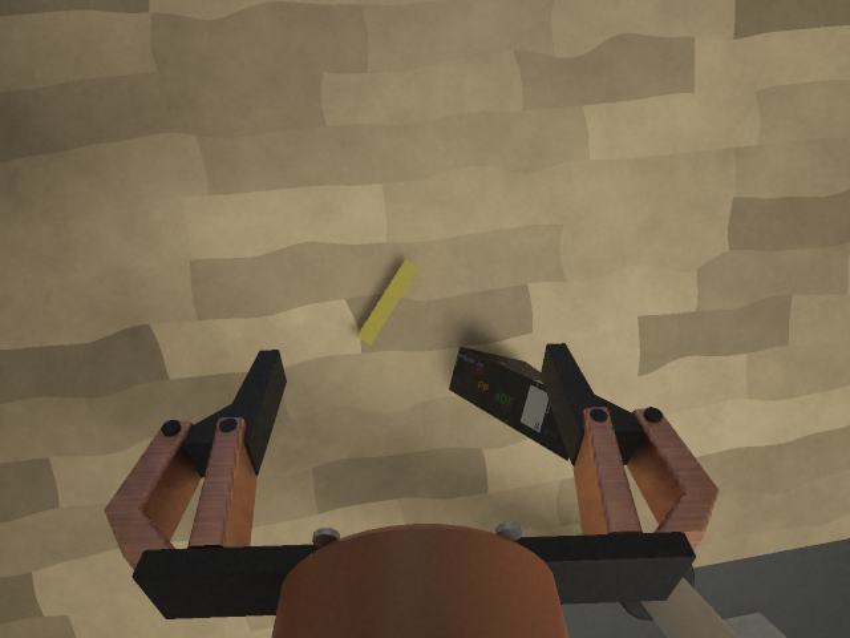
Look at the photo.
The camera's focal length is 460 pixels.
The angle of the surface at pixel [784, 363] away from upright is 90 deg.
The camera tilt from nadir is 10 deg.
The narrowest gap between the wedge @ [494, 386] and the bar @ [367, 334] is 8 centimetres.
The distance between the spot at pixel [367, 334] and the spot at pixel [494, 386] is 13 centimetres.
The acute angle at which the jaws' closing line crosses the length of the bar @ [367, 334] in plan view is 56 deg.
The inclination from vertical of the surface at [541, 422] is 27 deg.
